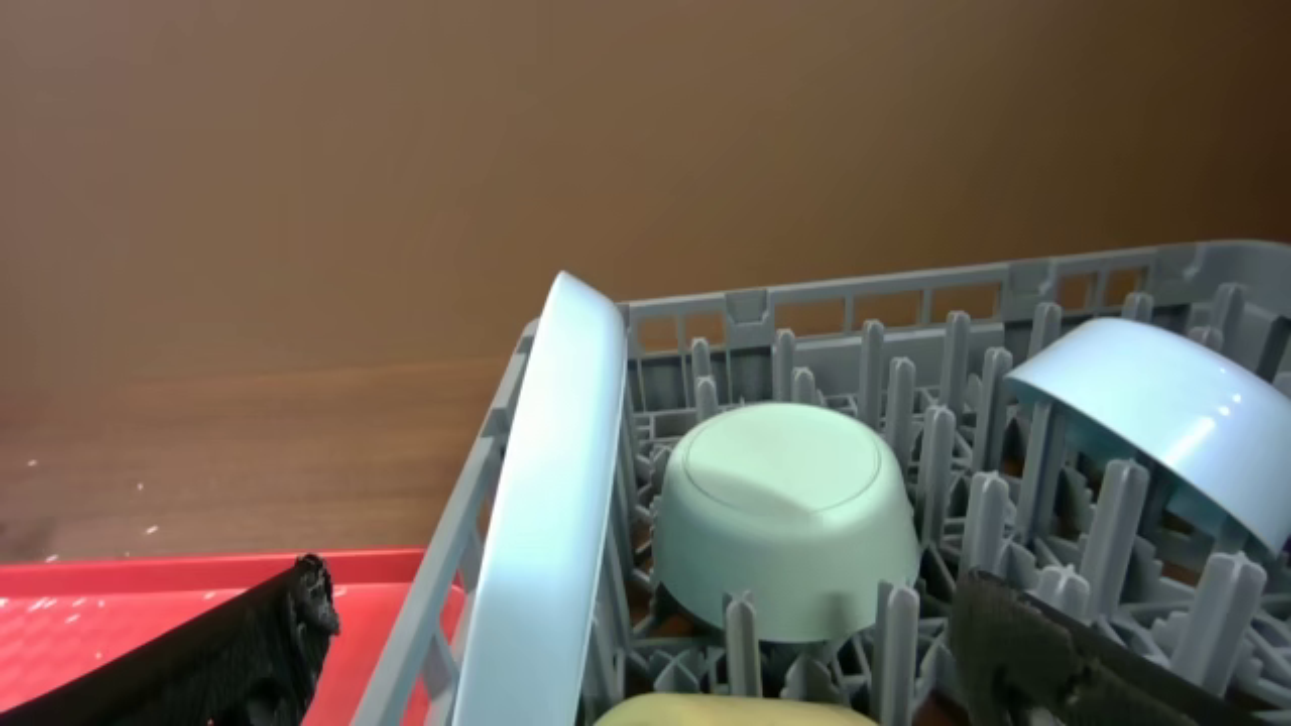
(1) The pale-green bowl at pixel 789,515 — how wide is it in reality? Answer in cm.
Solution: 10.9 cm
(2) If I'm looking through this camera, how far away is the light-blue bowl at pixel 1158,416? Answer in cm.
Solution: 24.5 cm
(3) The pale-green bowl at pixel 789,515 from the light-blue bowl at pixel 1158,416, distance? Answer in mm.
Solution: 144 mm
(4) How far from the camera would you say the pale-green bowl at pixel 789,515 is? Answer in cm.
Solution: 24.7 cm
